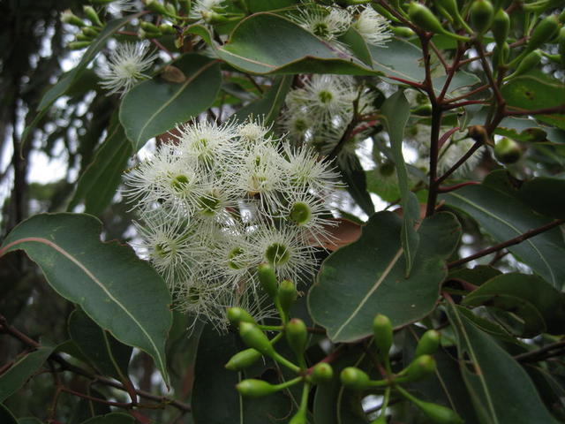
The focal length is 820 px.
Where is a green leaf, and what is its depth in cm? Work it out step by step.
Pixel: (409, 200)
Endpoints: (395, 94), (409, 274)
Apparent span = √((409 - 395)² + (274 - 94)²) = 181 px
Real span ≈ 6.4 cm
Depth = focal length × real span / apparent span = 820 × 6.4 / 181 = 29.0 cm
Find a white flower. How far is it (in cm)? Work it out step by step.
Pixel: (325, 97)
Endpoints: (286, 100), (356, 95)
Apparent span = √((356 - 286)² + (100 - 95)²) = 70 px
Real span ≈ 3.2 cm
Depth = focal length × real span / apparent span = 820 × 3.2 / 70 = 37.5 cm
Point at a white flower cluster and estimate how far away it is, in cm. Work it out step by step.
Pixel: (230, 214)
Endpoints: (144, 247), (335, 173)
Apparent span = √((335 - 144)² + (247 - 173)²) = 205 px
Real span ≈ 7.8 cm
Depth = focal length × real span / apparent span = 820 × 7.8 / 205 = 31.2 cm
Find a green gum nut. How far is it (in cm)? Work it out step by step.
Pixel: (382, 334)
Endpoints: (380, 314), (385, 357)
Apparent span = √((385 - 380)² + (357 - 314)²) = 43 px
Real span ≈ 1.3 cm
Depth = focal length × real span / apparent span = 820 × 1.3 / 43 = 24.8 cm
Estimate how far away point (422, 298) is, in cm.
26.7
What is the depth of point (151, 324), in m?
0.285
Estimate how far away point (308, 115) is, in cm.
37.4
